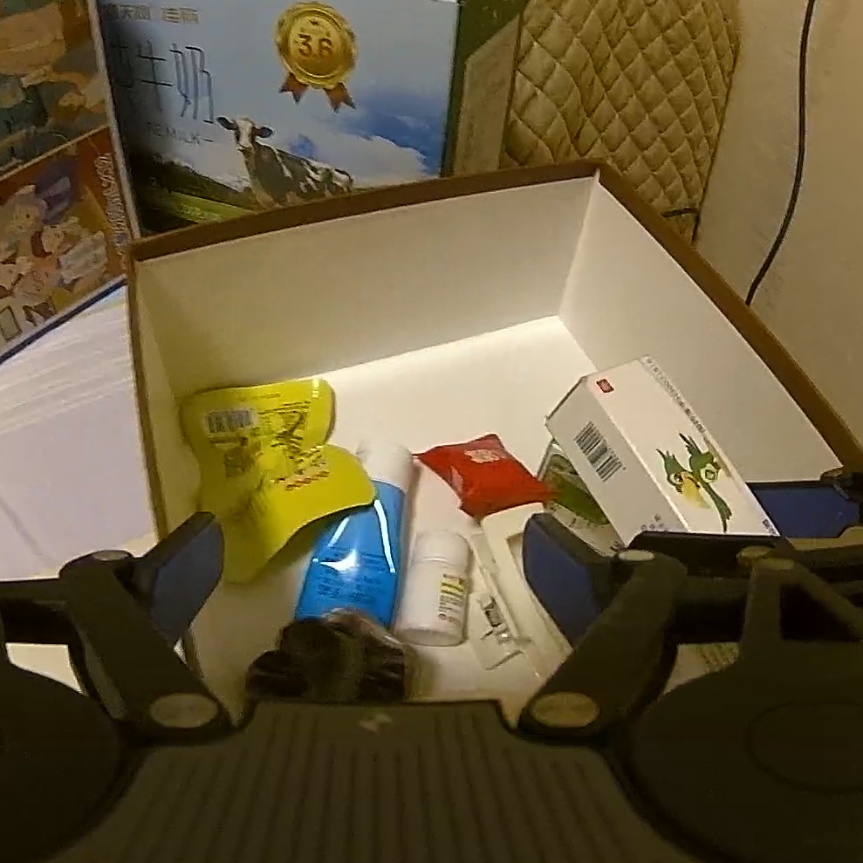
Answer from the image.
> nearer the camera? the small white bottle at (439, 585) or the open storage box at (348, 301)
The small white bottle.
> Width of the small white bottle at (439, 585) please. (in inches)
1.1 in.
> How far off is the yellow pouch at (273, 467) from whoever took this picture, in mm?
300 mm.
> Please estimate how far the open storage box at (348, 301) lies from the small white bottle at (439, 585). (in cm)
14.9 cm.
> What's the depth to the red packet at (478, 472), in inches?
11.7 in.
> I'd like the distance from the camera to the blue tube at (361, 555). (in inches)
11.0 in.
